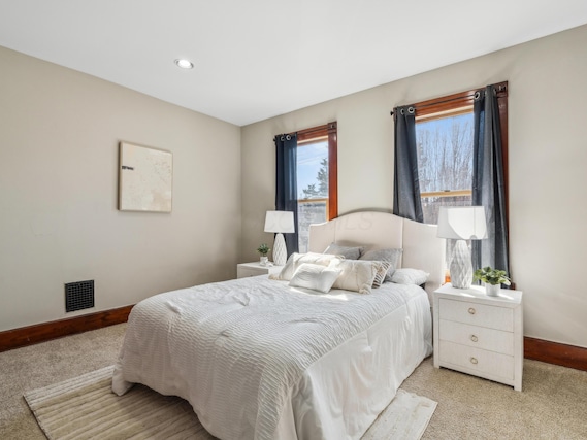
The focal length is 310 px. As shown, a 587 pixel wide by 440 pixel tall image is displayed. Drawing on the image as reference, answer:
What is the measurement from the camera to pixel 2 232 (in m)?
2.78

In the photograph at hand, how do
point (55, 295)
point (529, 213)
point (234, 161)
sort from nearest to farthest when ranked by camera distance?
point (529, 213) < point (55, 295) < point (234, 161)

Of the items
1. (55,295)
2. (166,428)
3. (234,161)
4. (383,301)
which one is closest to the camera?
(166,428)

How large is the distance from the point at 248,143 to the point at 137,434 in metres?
3.80

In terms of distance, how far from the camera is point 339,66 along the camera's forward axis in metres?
2.90

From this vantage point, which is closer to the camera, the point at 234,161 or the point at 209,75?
the point at 209,75

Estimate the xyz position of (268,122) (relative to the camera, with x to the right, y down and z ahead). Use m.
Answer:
(-0.34, -1.39, 4.42)

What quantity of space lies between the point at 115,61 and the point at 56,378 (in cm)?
268

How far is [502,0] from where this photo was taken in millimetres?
1992

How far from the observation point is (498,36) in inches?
93.5

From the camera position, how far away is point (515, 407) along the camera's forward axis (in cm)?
178

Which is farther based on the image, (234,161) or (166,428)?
(234,161)

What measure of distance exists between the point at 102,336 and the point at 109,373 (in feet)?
3.03

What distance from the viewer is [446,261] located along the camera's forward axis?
2.85 meters

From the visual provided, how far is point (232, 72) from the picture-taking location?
3104 mm

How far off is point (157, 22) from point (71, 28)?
704 mm

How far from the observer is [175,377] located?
1.73 m

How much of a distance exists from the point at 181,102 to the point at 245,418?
3.67 m

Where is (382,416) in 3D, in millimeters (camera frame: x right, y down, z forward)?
(501, 1107, 1715)

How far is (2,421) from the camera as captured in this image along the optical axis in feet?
5.86

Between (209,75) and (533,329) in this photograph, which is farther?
(209,75)

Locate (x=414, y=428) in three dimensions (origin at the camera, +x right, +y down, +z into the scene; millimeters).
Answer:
(644, 1108, 1615)

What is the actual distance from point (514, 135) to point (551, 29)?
0.80 m
